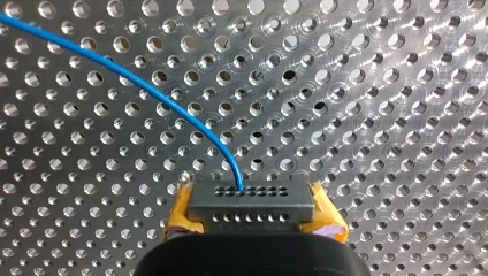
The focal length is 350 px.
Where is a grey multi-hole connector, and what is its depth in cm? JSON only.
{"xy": [266, 208], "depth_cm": 11.3}
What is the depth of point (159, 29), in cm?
20.2
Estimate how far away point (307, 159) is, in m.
0.234
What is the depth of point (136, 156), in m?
0.238
